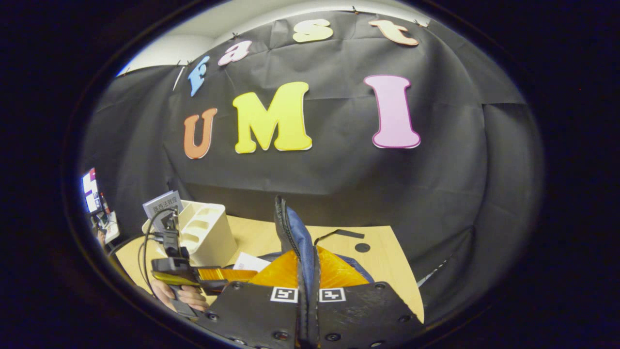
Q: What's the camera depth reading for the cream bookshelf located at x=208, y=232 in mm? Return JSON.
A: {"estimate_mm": 351}
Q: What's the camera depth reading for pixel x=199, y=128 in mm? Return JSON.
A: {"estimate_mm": 689}
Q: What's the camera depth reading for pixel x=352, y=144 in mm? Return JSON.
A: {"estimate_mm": 491}
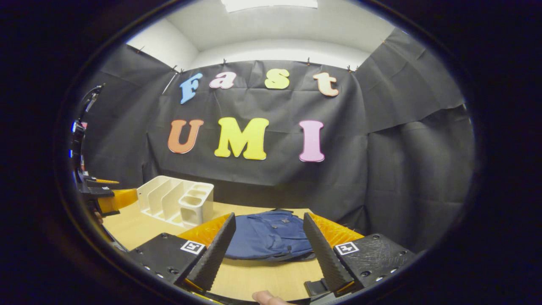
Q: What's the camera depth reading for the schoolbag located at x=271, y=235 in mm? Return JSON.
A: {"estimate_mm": 342}
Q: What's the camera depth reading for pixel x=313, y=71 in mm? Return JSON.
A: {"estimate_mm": 918}
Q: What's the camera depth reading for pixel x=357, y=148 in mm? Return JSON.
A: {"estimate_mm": 780}
